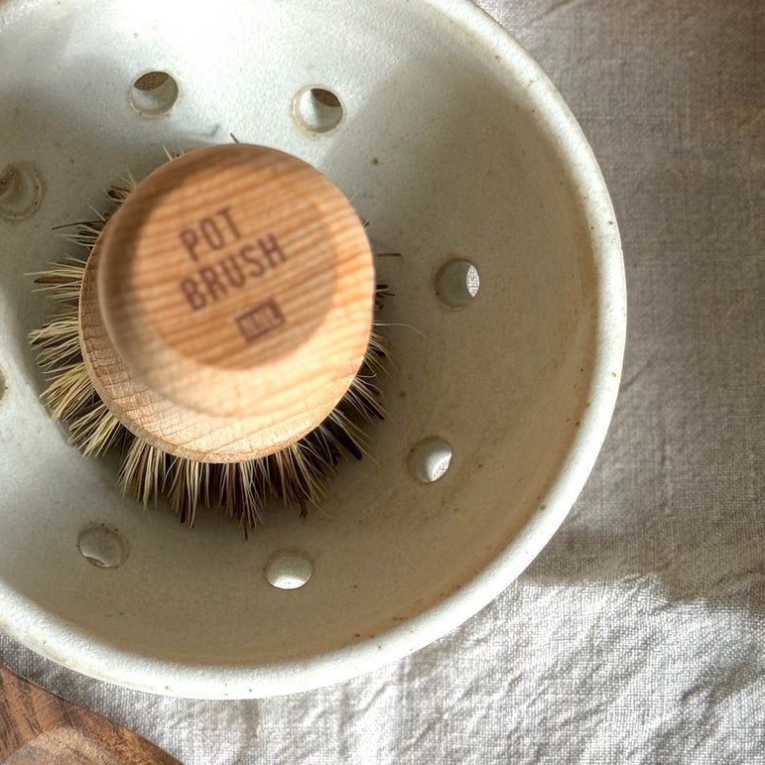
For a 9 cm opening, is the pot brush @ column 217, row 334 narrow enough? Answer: yes
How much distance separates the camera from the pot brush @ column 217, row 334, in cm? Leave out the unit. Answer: 38.0
